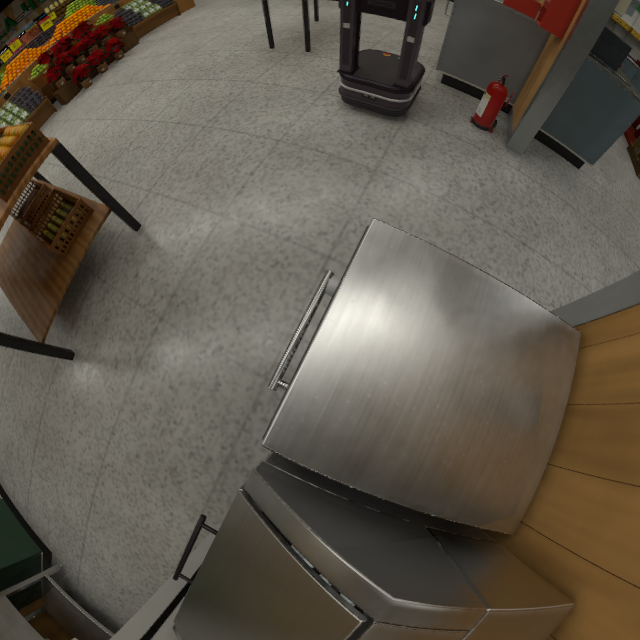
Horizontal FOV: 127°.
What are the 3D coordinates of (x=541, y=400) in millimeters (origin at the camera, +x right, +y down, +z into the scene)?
(432, 157, 432)

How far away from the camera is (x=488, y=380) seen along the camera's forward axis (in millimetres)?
447

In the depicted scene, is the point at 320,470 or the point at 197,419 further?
the point at 197,419

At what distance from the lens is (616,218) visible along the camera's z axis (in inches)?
53.14

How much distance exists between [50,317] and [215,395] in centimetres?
98.1

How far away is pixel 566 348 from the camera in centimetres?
45.3

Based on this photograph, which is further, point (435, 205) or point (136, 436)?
point (435, 205)

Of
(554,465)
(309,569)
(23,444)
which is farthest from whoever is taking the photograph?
(23,444)

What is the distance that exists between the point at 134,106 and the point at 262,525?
3.051 metres

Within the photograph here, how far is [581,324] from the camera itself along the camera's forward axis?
0.467 metres

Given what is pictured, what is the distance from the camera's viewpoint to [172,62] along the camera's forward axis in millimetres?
1894

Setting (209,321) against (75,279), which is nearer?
(209,321)

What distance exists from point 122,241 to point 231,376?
104.7 centimetres

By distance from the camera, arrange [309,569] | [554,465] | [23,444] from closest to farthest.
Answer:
[309,569], [554,465], [23,444]

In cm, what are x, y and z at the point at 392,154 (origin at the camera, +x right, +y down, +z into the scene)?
(41.4, -94.5, 142.9)

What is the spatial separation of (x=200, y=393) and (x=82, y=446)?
33.94 inches

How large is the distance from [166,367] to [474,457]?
1.243 m

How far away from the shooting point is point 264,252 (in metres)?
1.300

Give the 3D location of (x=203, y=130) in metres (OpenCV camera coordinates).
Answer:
(-0.780, -1.268, 1.536)

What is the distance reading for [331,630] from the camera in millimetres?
181

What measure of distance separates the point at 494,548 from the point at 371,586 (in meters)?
0.363

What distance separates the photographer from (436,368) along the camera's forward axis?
0.456m

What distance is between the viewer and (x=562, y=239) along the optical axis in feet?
4.255
